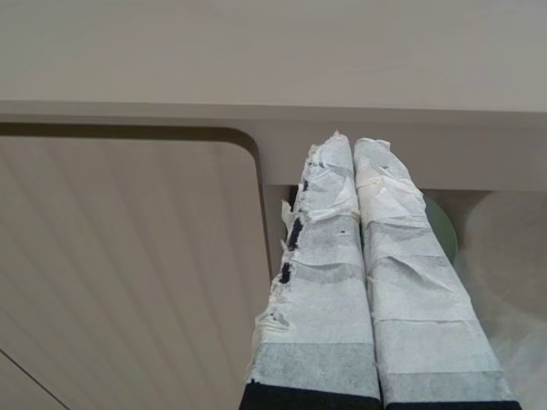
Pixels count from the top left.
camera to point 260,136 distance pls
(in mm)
402 millimetres

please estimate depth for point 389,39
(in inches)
16.5 inches

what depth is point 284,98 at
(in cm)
38.2 centimetres

